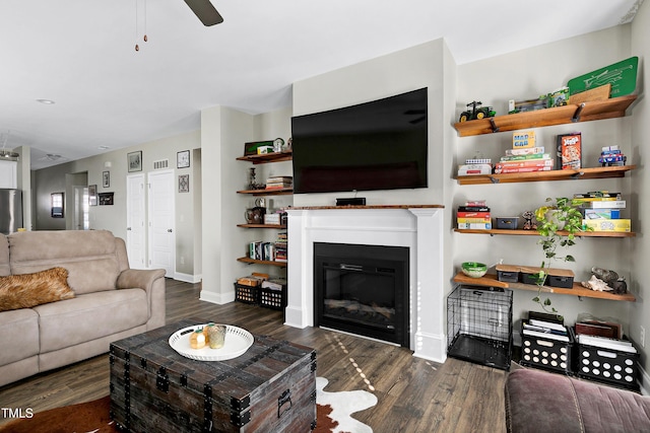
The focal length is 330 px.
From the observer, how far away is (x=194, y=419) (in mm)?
1444

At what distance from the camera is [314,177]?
133 inches

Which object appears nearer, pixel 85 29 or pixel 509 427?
pixel 509 427

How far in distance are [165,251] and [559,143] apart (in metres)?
6.08

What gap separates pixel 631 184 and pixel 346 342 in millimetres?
2538

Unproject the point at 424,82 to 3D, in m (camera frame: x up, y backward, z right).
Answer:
(1.12, -2.74, 0.83)

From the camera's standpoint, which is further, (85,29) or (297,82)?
(297,82)

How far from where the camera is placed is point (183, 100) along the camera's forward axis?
13.6 feet

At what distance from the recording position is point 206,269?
14.6ft

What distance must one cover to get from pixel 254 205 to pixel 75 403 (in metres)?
3.04

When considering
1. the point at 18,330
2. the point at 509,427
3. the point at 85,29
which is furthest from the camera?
the point at 85,29

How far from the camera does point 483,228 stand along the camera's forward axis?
2.75m

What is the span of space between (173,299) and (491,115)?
14.5 ft

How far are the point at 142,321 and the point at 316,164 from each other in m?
2.15

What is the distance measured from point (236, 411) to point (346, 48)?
276 cm

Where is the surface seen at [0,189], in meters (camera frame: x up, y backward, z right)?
(0.50, -5.95, -5.90)

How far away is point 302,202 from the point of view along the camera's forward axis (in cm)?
351

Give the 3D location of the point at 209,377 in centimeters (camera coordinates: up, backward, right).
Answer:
(-72, -145, -51)

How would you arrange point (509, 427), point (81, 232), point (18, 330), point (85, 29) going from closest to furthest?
point (509, 427) → point (18, 330) → point (85, 29) → point (81, 232)

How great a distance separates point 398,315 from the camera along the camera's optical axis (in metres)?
2.85

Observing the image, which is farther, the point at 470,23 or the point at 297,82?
the point at 297,82

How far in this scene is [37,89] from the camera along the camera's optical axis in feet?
12.2

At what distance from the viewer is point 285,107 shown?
4379mm
